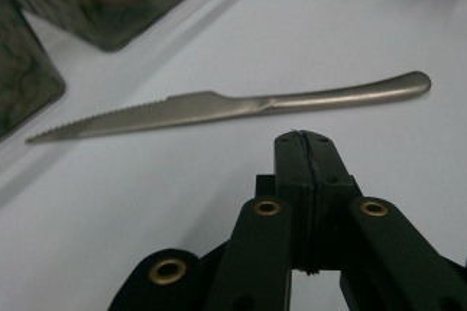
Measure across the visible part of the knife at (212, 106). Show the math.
Real size: about 21.6 cm
Edge pixels: (68, 123), (430, 81)
Size in the image = sqrt((430 - 68)^2 + (123 - 81)^2) = 364 px
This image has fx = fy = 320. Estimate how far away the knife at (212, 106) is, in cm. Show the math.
Depth = focal length * real size / size in the image = 320 * 21.6 / 364 = 19.0 cm
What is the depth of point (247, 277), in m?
0.052
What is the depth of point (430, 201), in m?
0.162
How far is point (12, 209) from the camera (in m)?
0.142
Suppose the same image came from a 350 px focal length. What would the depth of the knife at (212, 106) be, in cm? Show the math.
Depth = focal length * real size / size in the image = 350 * 21.6 / 364 = 20.8 cm
